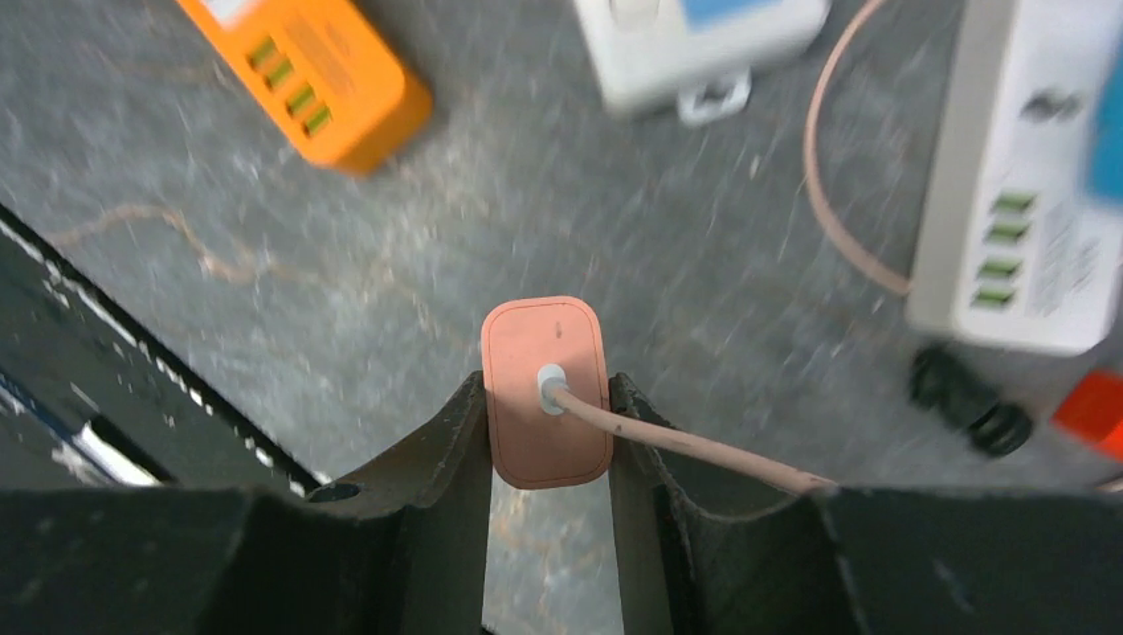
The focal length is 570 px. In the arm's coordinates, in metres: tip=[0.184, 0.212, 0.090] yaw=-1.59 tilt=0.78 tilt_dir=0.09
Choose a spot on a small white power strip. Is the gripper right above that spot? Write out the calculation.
Small white power strip: pixel (1016, 267)
Spot straight below the gripper: (552, 383)
Gap right in the picture ≈ 0.147 m
Gap up in the picture ≈ 0.030 m
Picture right, in the arm's axes = (cos(yaw), sin(yaw)) = (cos(-1.59), sin(-1.59)) = (-0.019, -1.000)
Picture up, in the arm's axes = (-sin(yaw), cos(yaw)) = (1.000, -0.019)
Move = gap right * picture right + gap up * picture up = 0.147 * (-0.019, -1.000) + 0.030 * (1.000, -0.019) = (0.027, -0.148) m
Target = tip + move = (0.184, 0.212) + (0.027, -0.148) = (0.211, 0.064) m
Distance to move = sqrt(0.027^2 + (-0.148)^2) = 0.150 m
Lined up (within 0.02 m)? 0.150 >= 0.02, so no
